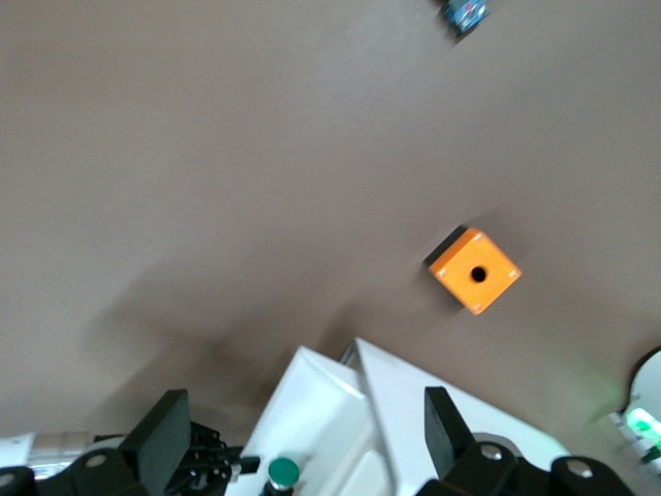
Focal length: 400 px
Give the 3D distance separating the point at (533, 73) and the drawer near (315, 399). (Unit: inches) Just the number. 18.9
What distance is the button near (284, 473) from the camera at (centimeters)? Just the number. 49.7
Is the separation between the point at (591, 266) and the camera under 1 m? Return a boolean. true
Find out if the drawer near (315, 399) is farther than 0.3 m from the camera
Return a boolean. true
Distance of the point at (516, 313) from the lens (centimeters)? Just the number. 55.7
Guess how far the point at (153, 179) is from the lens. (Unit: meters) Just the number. 0.501
